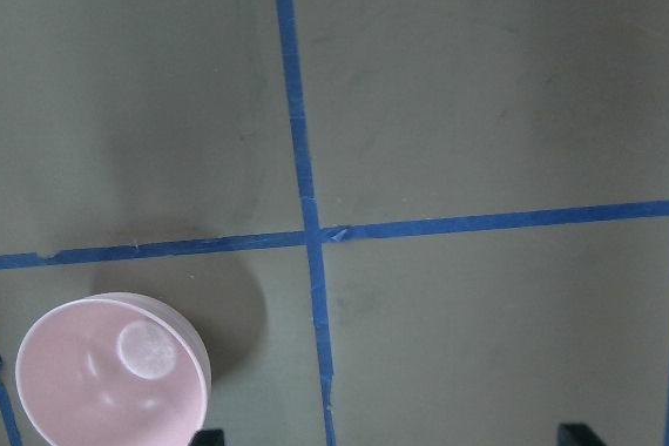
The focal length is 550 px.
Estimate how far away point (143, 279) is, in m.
0.371
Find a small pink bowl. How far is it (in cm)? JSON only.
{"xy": [114, 382], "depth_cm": 39.5}
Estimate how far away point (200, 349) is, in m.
0.335
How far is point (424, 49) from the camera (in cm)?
31.9
